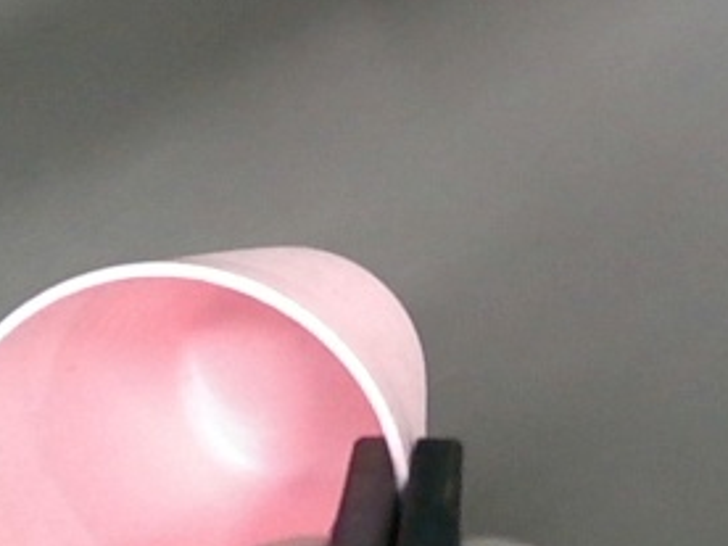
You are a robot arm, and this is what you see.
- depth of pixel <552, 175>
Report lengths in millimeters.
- Around 565 mm.
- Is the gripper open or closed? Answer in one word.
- Closed
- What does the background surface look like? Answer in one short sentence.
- It is a plain grey surface.
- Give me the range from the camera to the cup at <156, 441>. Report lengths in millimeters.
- Around 216 mm.
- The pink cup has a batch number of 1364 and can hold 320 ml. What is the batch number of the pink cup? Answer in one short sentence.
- The batch number of the pink cup is 1364.
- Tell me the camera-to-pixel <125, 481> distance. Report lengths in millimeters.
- Around 205 mm.
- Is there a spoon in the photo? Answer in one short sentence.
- No, there is no spoon in the photo.
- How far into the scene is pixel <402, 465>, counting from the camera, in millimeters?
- Around 150 mm.
